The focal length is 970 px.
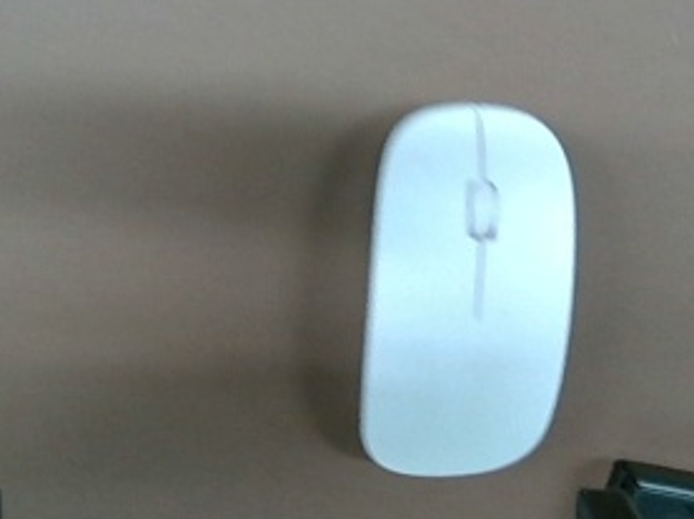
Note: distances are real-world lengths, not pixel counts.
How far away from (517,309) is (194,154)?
0.331ft

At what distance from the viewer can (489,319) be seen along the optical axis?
276 mm

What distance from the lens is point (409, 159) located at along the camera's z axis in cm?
26.4

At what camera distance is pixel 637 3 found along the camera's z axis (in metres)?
0.281

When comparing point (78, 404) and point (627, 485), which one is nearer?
point (78, 404)

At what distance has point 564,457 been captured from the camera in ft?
1.068

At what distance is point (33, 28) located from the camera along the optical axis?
10.04 inches

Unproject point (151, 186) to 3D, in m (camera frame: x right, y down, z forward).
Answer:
(-0.055, -0.021, 0.274)

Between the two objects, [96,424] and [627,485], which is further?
[627,485]

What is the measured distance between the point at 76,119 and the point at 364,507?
151mm

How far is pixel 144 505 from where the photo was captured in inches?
12.01

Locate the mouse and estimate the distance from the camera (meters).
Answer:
[467,289], 0.272 meters

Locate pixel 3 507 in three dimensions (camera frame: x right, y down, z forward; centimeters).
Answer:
(-10.2, 7.3, 29.8)

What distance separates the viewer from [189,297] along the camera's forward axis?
0.287 meters

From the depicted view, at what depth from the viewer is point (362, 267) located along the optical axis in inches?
11.54

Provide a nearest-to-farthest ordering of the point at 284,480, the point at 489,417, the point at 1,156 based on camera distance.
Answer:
the point at 1,156, the point at 489,417, the point at 284,480

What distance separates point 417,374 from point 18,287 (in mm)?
115

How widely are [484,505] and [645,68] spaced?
0.488 ft
